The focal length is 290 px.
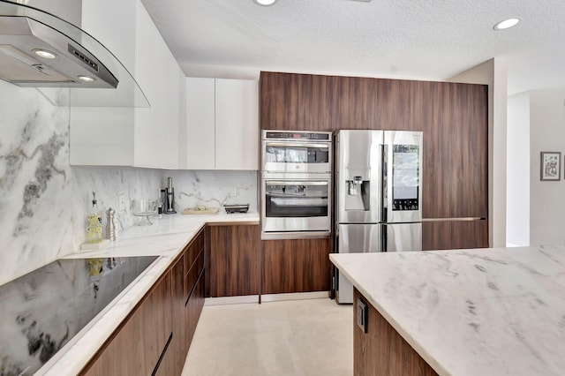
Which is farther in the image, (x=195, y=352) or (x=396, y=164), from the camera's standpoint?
(x=396, y=164)

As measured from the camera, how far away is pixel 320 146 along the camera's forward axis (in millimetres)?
2906

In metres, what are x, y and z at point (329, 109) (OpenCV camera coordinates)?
(0.49, -0.82, 2.97)

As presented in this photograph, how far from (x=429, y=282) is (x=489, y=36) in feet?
9.47

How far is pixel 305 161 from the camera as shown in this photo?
288 cm

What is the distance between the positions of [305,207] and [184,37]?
6.66ft

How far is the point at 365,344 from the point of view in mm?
1120

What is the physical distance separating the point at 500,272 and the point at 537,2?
234 centimetres

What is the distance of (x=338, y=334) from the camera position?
2.34 m

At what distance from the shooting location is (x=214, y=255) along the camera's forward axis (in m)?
2.88

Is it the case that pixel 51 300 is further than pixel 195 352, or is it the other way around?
pixel 195 352

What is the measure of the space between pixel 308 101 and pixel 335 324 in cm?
214

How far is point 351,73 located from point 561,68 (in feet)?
8.64

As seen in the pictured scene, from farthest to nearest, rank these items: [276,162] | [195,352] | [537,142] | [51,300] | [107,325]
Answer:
[537,142]
[276,162]
[195,352]
[51,300]
[107,325]

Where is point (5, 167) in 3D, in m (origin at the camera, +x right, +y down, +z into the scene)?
(-1.10, -0.08, 1.13)

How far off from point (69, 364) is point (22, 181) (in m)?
0.94

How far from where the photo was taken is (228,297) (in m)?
2.91

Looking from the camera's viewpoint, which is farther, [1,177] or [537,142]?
[537,142]

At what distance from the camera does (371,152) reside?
287 centimetres

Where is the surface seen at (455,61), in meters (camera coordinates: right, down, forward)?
(2.02, -1.48, 3.35)

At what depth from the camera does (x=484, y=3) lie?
221cm

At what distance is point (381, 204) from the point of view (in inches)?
114

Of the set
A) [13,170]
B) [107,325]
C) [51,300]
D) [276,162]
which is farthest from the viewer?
[276,162]
